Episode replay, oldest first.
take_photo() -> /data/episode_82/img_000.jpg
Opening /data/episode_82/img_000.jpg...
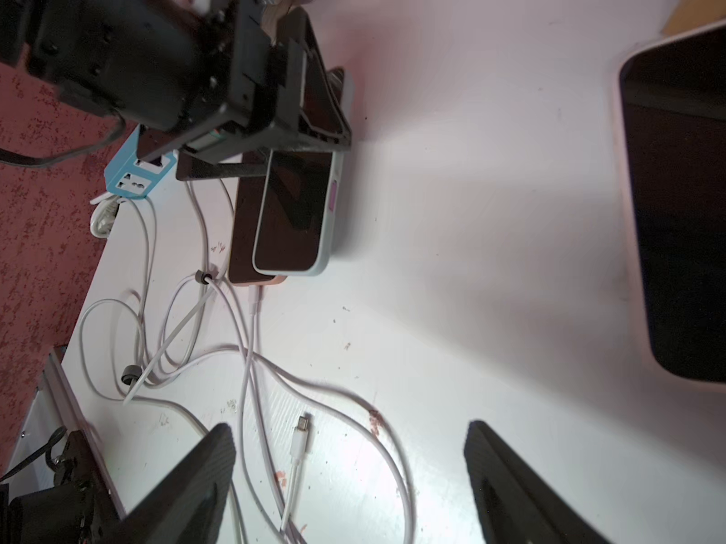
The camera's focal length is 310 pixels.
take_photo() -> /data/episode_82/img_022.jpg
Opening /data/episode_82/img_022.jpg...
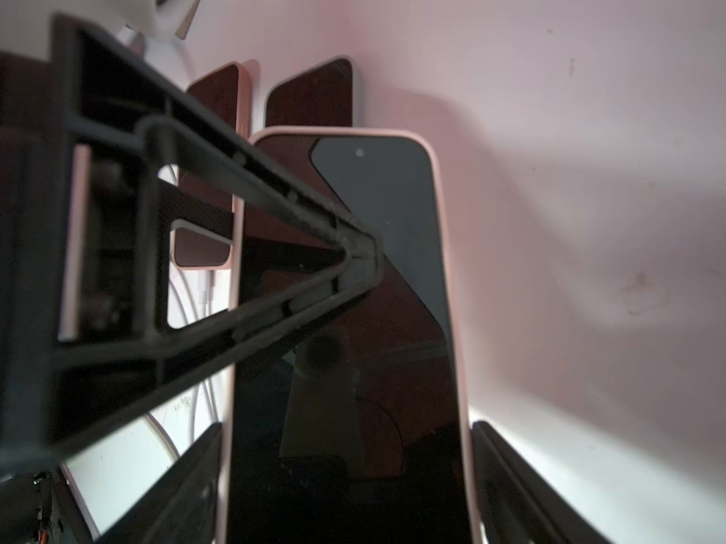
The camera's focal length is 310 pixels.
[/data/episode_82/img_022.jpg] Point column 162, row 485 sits 0.068 m from the camera.
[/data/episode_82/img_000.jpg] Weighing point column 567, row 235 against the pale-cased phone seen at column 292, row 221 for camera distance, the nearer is point column 567, row 235.
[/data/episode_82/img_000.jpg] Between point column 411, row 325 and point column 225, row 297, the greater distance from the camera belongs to point column 225, row 297.
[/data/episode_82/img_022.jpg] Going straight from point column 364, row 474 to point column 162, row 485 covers 0.053 m.
